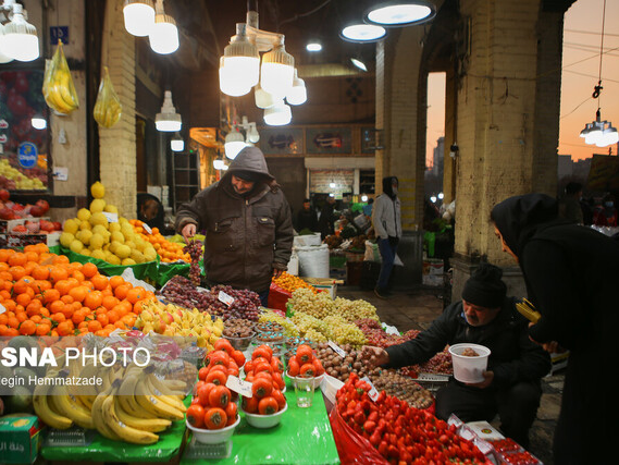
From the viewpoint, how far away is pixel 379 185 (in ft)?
34.1

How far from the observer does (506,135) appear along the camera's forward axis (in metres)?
5.25

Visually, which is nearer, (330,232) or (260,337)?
(260,337)

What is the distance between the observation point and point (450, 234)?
10501 mm

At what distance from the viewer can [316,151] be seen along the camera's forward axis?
20.6 m

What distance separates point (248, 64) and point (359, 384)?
2.66m

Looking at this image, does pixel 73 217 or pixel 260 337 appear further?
pixel 73 217

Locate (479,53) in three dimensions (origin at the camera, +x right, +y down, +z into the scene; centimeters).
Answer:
(213, -224, 525)

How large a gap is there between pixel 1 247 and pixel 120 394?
2892mm

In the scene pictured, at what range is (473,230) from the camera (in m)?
5.44

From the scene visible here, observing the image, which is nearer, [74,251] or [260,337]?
[260,337]

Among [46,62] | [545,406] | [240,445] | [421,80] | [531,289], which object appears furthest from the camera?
[421,80]

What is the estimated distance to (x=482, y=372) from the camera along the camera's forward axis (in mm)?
2733

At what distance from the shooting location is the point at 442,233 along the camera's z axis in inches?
422

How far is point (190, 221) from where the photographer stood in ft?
12.8

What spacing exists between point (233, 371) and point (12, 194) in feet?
16.6

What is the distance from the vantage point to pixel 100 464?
1.76m

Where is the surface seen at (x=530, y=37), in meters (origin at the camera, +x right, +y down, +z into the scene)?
(2.73, -2.41, 5.19)

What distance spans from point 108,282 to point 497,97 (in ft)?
16.0

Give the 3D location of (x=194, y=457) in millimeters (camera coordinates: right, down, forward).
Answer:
(-494, 964, 1768)

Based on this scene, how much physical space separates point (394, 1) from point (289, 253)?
2707mm

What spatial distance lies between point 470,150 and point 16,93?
20.0 ft

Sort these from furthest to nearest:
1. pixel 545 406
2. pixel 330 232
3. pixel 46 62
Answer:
pixel 330 232, pixel 46 62, pixel 545 406
